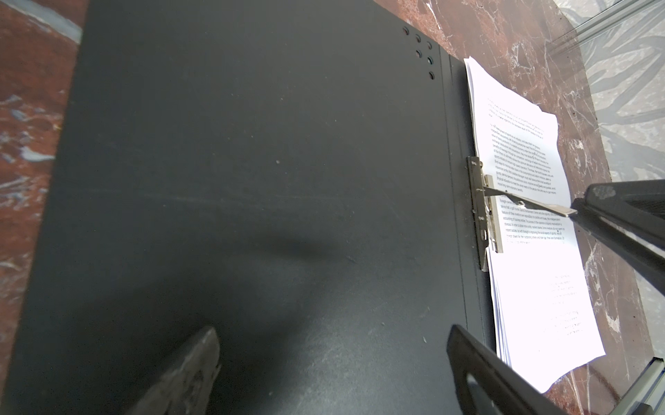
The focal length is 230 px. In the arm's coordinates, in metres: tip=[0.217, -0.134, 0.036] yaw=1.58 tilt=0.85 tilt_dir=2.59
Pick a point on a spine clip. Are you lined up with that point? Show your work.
Spine clip: pixel (491, 215)
Going straight down, the gripper lands at: (302, 327)
Error right in the image ~ 0.185 m
Error up in the image ~ 0.067 m
Image right, in the arm's axes = (cos(yaw), sin(yaw)) = (cos(1.58), sin(1.58)) = (-0.009, 1.000)
Image up, in the arm's axes = (-sin(yaw), cos(yaw)) = (-1.000, -0.009)
Move = error right * image right + error up * image up = 0.185 * (-0.009, 1.000) + 0.067 * (-1.000, -0.009) = (-0.069, 0.184) m
Target = tip + move = (0.217, -0.134) + (-0.069, 0.184) = (0.148, 0.050) m
Length of the move = sqrt((-0.069)**2 + 0.184**2) = 0.197 m
Lined up (within 0.02 m)? 0.197 >= 0.02, so no
